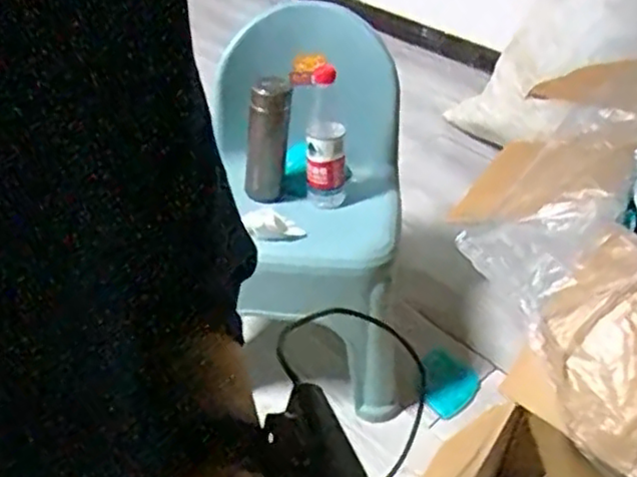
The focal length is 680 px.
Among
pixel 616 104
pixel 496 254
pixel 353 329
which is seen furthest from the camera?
pixel 353 329

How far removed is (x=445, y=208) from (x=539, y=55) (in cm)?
38.1

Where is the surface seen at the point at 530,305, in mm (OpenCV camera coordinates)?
(195, 61, 627)

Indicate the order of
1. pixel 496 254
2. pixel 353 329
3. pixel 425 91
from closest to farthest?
pixel 496 254 < pixel 353 329 < pixel 425 91

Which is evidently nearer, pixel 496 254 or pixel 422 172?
pixel 496 254

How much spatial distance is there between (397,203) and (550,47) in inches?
23.86

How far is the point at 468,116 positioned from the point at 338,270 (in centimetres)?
85.4

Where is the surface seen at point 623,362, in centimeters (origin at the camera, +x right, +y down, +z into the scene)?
(26.6, 10.8, 59.4)

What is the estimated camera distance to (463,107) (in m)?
1.717

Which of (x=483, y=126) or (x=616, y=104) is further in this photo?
(x=483, y=126)

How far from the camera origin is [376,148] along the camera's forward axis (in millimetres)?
1102

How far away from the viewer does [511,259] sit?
2.240ft

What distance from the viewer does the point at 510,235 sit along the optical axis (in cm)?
70.3

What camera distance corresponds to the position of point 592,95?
0.823 metres

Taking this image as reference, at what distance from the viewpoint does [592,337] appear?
0.620 m

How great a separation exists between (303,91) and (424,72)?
920 mm

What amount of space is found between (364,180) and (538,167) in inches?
14.26

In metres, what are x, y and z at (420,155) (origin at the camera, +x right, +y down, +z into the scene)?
(0.257, -0.209, 1.717)

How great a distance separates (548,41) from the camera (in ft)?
4.694

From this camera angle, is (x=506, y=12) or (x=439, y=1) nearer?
(x=506, y=12)

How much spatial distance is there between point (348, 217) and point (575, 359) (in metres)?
0.499

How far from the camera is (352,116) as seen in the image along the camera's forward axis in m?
1.106

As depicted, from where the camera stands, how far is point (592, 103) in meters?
0.806
